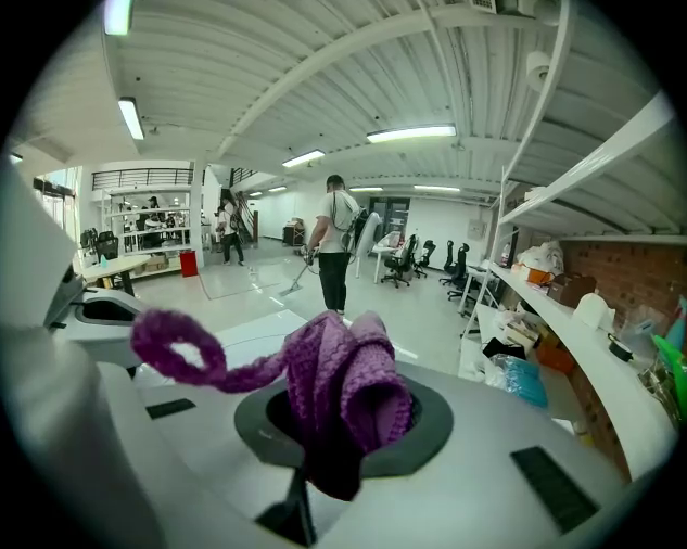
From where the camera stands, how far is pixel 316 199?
4961 millimetres

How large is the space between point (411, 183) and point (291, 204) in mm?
3923

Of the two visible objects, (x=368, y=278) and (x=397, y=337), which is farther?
(x=368, y=278)

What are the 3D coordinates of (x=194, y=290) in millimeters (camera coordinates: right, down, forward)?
(-2657, 277, 2329)

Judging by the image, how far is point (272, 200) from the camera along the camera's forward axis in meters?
5.292

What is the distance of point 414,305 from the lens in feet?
8.972

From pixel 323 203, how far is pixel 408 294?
2.589 metres

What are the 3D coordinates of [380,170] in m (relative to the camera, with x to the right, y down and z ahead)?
(1.067, -3.032, 4.239)

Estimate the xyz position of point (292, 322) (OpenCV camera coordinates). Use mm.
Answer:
(-81, 76, 246)

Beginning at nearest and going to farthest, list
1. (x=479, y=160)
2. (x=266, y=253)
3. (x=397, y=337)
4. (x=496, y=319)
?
(x=496, y=319), (x=397, y=337), (x=479, y=160), (x=266, y=253)

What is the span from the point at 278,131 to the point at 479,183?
15.890ft

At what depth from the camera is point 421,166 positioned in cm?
340.3

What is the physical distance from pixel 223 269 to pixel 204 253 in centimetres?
90.3

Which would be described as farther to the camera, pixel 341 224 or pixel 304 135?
pixel 304 135

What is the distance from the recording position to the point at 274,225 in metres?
5.570

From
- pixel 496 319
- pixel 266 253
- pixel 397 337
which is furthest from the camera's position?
pixel 266 253

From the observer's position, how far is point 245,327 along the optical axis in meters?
0.219

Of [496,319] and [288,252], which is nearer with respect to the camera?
[496,319]

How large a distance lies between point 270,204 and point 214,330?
16.665ft

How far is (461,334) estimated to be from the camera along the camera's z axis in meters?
1.794

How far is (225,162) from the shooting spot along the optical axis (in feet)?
10.087

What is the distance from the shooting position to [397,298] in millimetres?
2980

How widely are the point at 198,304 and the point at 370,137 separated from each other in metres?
3.529
